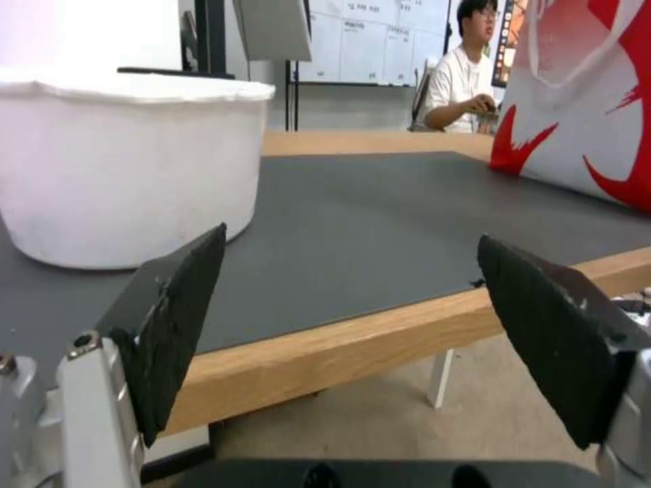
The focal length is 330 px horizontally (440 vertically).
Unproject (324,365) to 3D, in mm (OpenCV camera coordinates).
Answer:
(-1, 60, 220)

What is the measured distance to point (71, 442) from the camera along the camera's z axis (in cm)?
5.9

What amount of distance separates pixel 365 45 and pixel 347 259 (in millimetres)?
3036

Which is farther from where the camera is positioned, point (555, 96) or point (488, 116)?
point (488, 116)

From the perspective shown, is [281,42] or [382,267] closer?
[382,267]

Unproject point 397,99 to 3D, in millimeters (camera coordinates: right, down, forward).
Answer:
(749, -1150, 3457)

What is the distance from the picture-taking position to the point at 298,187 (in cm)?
45.3

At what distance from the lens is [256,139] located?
28.5cm

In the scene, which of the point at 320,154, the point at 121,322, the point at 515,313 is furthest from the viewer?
the point at 320,154

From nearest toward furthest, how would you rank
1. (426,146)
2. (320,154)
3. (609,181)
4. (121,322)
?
1. (121,322)
2. (609,181)
3. (320,154)
4. (426,146)

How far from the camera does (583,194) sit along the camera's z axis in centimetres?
51.6

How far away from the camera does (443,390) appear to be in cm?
126.6

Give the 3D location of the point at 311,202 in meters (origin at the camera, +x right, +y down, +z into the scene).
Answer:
(-0.018, -0.041, 0.406)

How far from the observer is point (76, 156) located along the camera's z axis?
199 mm

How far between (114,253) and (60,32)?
0.626 m

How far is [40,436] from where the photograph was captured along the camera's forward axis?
0.237 ft

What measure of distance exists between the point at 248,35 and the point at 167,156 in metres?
1.941

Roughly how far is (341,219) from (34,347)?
0.876 ft

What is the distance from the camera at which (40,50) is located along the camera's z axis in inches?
24.75

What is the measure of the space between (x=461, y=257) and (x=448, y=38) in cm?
356.0

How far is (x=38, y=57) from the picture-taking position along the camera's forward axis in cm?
63.3

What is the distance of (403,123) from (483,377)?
255.0 cm

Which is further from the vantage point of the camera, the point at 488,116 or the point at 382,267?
the point at 488,116
